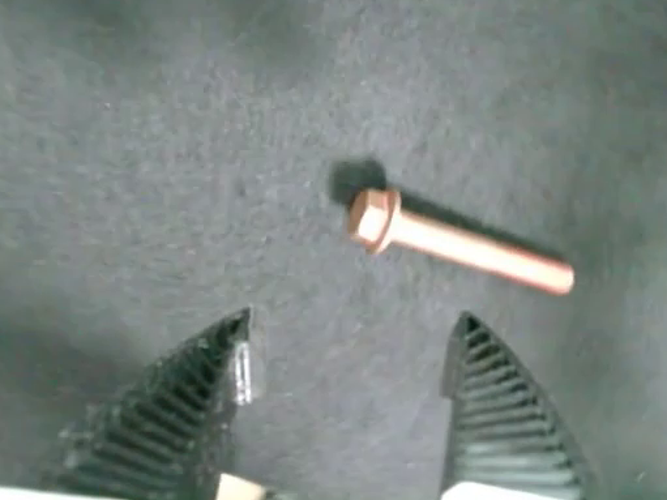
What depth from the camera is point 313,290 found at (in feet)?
0.631

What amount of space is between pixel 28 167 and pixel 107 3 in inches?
2.14

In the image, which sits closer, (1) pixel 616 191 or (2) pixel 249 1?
(2) pixel 249 1

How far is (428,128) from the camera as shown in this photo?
0.168m

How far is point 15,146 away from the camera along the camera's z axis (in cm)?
16.9

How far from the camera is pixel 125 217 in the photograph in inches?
7.07

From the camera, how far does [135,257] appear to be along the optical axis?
186 mm

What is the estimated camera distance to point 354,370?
0.208 m

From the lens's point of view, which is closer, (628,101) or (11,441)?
(628,101)

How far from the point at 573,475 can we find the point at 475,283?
110mm

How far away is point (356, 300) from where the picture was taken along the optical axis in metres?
0.194

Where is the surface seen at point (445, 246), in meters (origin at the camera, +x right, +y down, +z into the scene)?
(0.034, -0.001, 0.179)

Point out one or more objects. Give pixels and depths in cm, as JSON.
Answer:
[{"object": "copper bolt", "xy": [458, 244], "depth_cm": 18.0}]

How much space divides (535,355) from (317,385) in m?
0.076

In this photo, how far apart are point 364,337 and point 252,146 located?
0.248 feet

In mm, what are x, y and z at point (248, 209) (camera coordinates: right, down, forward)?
(-26, -12, 179)

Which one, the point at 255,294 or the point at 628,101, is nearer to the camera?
the point at 628,101

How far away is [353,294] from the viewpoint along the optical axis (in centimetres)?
19.3
